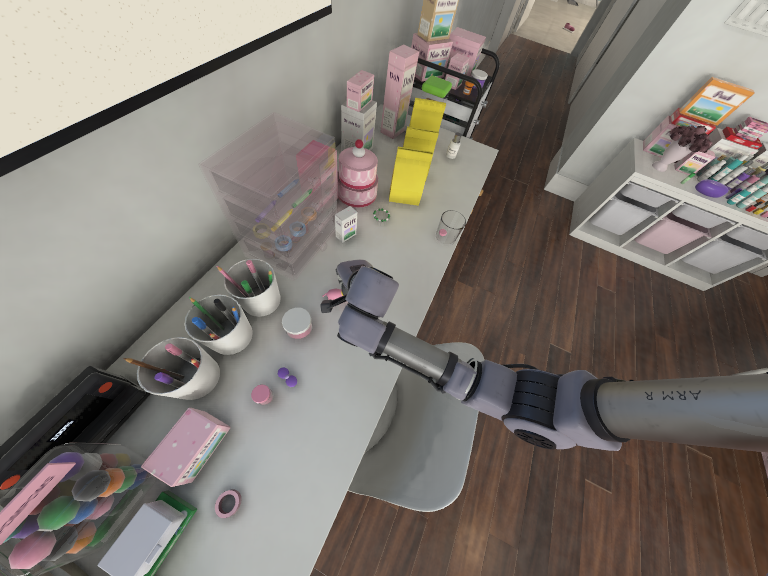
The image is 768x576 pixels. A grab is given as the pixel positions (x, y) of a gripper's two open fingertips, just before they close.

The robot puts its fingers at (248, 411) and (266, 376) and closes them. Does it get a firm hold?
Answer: Yes

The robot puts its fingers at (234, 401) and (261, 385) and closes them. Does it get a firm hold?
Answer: No

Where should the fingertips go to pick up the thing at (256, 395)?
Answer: [[255, 407], [273, 384]]

